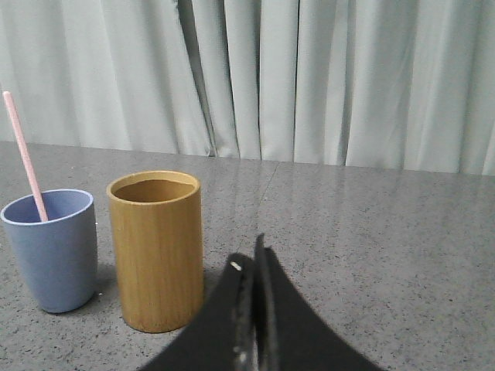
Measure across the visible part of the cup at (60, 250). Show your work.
True span ≈ 12.1 cm
Edge pixels: (42, 193), (79, 306)
Span in the image = sqrt((79 - 42)^2 + (306 - 193)^2) = 119 px
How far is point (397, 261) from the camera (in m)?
0.461
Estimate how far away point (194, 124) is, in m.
0.838
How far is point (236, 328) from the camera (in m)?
0.074
